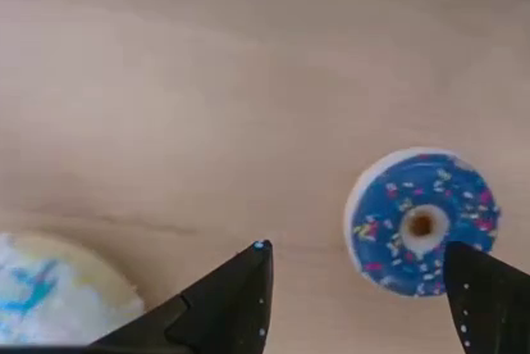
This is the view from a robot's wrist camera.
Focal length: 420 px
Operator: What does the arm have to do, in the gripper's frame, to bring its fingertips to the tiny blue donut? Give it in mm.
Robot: 19 right, 7 up, 23 forward
